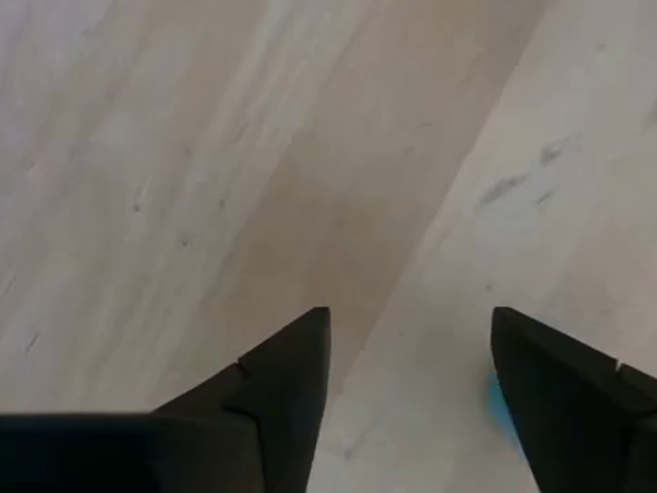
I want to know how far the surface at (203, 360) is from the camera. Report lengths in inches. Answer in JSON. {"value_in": 5.1}
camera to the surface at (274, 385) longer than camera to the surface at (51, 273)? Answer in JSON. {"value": false}
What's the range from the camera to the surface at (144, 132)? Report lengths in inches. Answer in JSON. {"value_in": 4.9}
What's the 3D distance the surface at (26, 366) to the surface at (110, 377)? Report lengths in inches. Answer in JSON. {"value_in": 0.8}
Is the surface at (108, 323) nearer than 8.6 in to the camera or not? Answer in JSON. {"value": true}
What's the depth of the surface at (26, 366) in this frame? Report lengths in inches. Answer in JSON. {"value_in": 4.9}
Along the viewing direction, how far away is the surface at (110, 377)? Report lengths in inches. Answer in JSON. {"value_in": 5.0}
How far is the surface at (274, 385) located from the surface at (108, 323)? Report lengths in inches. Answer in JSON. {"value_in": 3.1}
